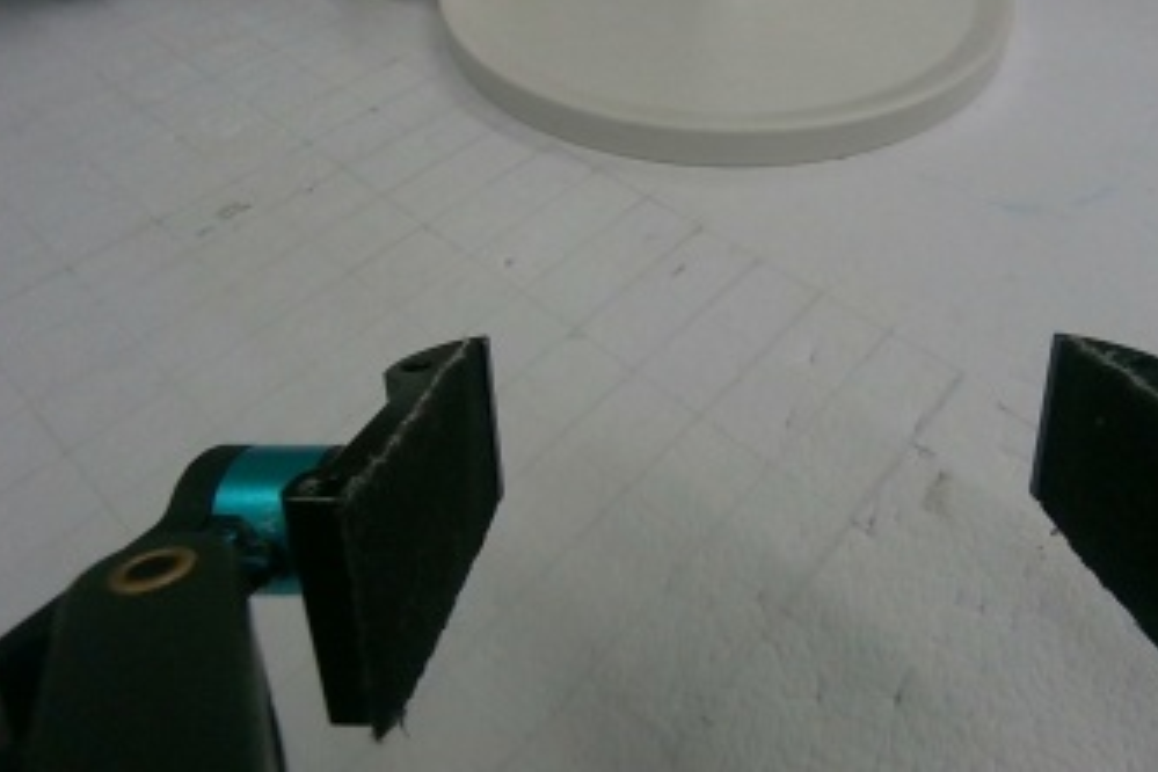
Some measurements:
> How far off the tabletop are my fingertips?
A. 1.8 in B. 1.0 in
A.
